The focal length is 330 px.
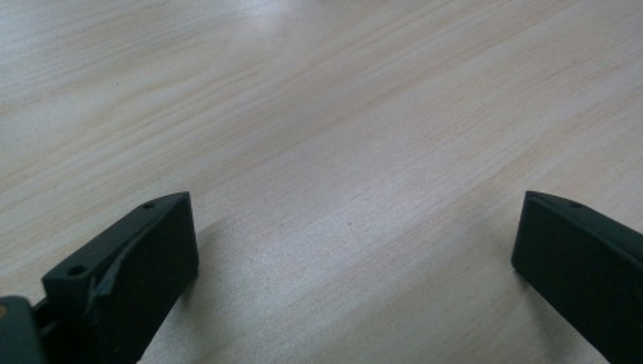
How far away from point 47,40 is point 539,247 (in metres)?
0.198

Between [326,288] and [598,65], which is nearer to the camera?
[326,288]

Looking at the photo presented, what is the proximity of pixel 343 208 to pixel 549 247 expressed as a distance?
56mm

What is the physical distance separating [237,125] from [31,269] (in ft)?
0.256

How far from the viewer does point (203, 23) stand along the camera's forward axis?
0.480 feet

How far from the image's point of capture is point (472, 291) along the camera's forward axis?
96 mm

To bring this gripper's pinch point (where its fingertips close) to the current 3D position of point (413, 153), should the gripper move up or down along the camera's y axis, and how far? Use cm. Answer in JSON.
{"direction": "up", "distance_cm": 1.8}

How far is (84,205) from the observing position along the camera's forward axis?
109 millimetres

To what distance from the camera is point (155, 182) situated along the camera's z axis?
0.112 meters

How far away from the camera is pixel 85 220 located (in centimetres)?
10.6

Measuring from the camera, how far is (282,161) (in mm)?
116

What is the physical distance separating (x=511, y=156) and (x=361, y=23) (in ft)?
0.279

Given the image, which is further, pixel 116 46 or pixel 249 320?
pixel 116 46

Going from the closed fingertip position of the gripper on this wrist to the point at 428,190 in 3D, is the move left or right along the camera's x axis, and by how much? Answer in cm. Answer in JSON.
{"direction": "right", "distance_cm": 2.6}

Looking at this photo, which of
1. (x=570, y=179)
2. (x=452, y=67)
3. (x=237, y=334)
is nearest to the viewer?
(x=237, y=334)

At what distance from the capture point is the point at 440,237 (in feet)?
0.340

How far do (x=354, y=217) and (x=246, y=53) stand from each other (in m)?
0.084

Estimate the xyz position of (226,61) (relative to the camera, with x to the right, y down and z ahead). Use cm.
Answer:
(-4.0, -5.0, 13.6)

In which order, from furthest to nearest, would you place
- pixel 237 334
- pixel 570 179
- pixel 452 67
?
pixel 452 67, pixel 570 179, pixel 237 334

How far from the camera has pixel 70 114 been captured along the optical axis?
0.409 ft

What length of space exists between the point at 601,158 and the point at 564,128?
0.016 m

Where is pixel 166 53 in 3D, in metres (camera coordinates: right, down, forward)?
(-0.066, -0.054, 0.138)

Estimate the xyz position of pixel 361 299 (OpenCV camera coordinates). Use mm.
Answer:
(12, 34, 96)

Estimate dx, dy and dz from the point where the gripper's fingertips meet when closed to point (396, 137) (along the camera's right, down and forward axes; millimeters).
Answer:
(18, -24, 7)

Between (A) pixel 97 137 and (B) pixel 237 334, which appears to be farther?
(A) pixel 97 137

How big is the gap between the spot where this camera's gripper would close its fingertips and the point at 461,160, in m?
0.043

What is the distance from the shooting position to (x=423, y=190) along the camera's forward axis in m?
0.111
